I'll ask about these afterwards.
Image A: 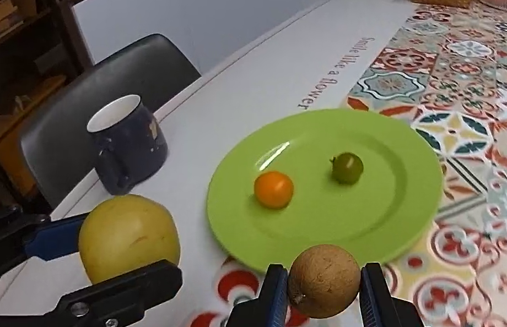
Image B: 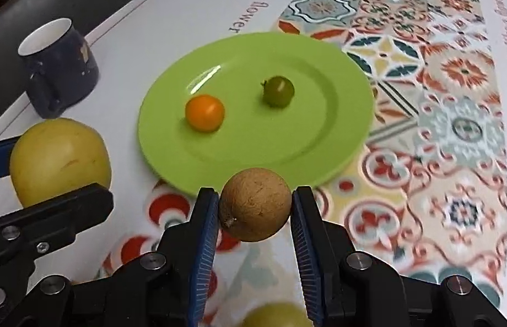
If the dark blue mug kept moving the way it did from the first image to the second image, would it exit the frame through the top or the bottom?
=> the top
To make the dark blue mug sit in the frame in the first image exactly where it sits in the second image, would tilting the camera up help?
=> no
